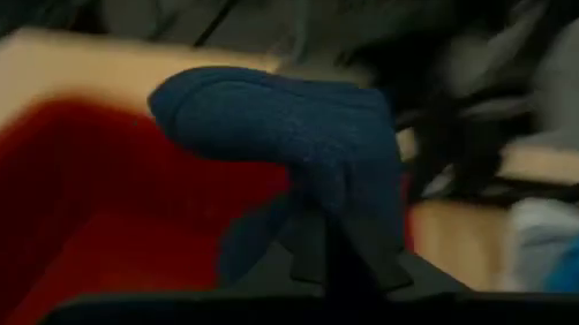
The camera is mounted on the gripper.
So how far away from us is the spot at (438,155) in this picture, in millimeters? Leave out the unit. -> 261
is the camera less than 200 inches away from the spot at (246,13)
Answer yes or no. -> Yes
